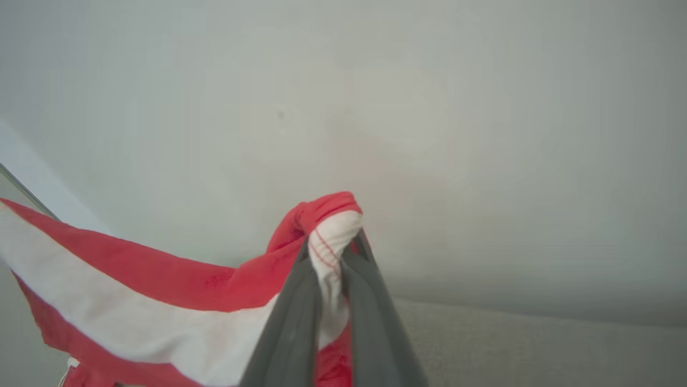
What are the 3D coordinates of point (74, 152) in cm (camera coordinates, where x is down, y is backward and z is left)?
(-16.8, -68.4, 73.6)

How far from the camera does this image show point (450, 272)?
1.447 feet

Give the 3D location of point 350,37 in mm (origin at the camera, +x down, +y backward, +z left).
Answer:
(-190, -280, -5)

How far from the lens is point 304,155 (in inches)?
15.89

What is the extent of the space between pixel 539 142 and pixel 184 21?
1.510ft

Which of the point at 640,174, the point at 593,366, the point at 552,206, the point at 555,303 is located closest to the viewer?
the point at 593,366

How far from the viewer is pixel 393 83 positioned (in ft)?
0.959

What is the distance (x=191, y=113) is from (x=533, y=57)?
1.571 feet

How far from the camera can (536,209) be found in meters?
0.319

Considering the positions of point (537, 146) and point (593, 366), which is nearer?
point (593, 366)

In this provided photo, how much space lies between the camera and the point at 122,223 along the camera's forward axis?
0.812 metres

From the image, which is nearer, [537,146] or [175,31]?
[537,146]

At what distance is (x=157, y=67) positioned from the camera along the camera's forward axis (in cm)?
40.4

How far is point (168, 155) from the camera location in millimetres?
535

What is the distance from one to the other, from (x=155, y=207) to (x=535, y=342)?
815 mm

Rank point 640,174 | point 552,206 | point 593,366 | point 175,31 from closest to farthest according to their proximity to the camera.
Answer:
point 593,366, point 640,174, point 552,206, point 175,31

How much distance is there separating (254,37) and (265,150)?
15.9 centimetres

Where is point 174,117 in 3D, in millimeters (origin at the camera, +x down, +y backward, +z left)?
(-172, -459, 302)

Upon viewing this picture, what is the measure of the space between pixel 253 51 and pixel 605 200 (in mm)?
451

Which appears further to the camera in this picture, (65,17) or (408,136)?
(65,17)

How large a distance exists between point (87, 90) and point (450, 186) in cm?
69.9

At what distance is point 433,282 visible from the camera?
0.471 metres

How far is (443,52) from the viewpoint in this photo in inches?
10.12
